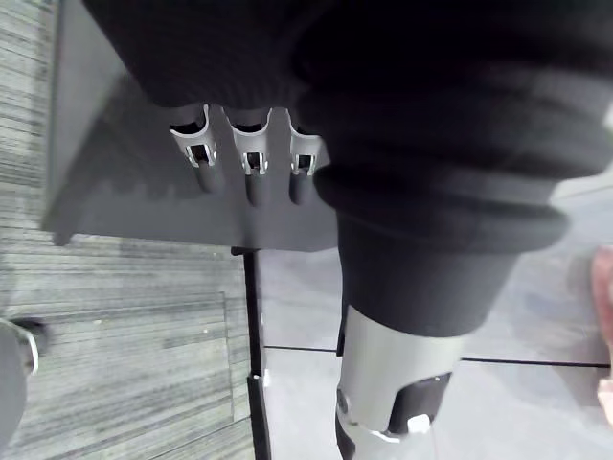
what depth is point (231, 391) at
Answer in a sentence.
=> The distance between the lens and point (231, 391) is 762mm.
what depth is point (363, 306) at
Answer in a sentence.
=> The distance between the lens and point (363, 306) is 69mm.
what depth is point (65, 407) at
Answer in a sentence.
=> The distance between the lens and point (65, 407) is 507mm.
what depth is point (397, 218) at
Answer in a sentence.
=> The distance between the lens and point (397, 218) is 53mm.
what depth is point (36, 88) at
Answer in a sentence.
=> The distance between the lens and point (36, 88) is 540mm.
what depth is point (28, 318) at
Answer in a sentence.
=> The distance between the lens and point (28, 318) is 489mm.
